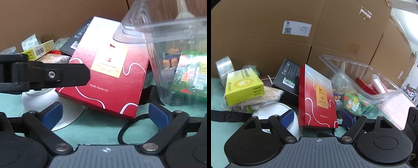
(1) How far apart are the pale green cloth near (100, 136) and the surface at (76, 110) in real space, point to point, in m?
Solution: 0.058 meters
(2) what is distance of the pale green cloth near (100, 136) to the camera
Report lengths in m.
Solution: 0.173 meters
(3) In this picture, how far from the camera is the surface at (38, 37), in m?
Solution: 0.414 meters
